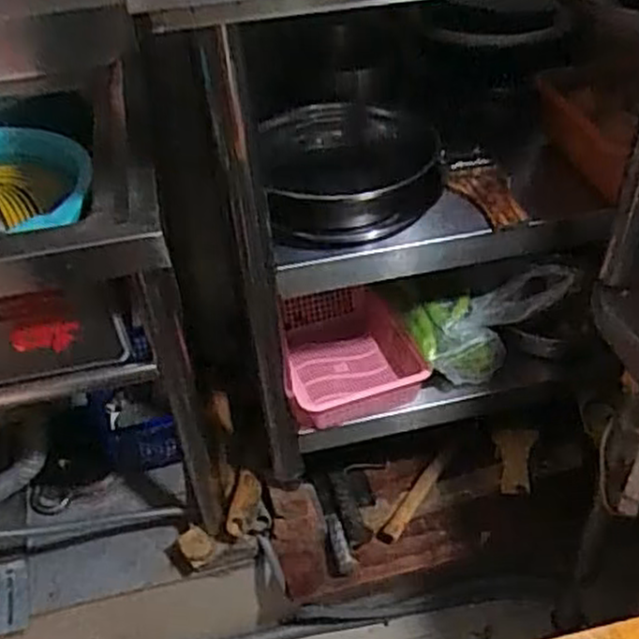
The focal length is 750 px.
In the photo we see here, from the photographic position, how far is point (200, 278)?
1.30 metres

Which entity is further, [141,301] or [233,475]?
[233,475]

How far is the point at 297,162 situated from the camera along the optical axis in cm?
99.4

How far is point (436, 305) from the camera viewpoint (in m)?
1.02

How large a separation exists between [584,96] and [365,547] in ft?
2.37

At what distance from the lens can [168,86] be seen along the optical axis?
1.08 m

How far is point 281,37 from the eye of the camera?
1.10 metres

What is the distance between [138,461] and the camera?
1.31 m

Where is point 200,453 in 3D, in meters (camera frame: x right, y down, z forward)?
(-0.173, 0.197, 1.090)

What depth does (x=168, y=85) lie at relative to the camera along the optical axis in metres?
1.08

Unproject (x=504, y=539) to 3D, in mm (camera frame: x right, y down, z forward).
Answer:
(334, 397, 1318)

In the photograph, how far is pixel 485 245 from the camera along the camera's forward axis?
883mm

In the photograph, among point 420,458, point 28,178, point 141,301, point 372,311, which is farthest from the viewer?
point 420,458

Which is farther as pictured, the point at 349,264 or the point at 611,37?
the point at 611,37

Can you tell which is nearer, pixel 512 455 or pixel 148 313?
pixel 148 313

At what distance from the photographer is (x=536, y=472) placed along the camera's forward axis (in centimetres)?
127.7

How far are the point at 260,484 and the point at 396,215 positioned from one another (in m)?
0.50

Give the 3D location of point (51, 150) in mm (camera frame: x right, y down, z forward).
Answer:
(-349, -219, 1000)

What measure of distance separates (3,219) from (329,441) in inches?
20.32

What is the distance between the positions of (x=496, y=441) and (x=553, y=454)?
3.96 inches

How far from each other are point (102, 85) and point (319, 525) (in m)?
0.73

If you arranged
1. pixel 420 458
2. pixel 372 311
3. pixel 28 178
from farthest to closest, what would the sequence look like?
pixel 420 458, pixel 372 311, pixel 28 178

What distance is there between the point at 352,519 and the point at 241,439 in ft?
1.00
